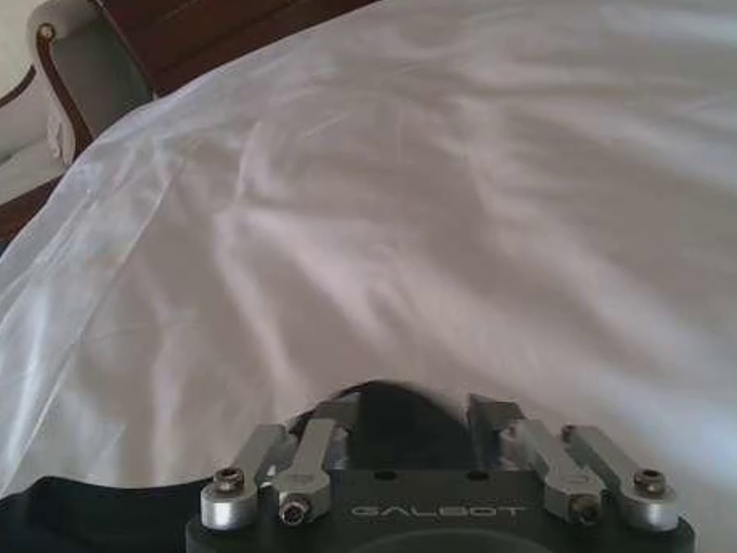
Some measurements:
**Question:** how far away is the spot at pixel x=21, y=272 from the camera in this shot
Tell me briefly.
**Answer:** Close to 842mm.

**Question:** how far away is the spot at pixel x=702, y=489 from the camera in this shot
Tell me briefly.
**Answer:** Close to 231mm.

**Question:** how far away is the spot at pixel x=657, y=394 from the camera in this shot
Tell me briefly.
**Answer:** Close to 263mm.

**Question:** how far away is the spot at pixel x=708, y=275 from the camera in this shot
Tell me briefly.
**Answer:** Close to 294mm.

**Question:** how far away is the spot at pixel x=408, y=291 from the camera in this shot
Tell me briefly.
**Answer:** Close to 398mm.

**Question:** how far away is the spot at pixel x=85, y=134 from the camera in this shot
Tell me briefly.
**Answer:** Close to 2611mm.

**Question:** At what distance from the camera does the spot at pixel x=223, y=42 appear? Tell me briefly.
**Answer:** Looks like 2594mm.

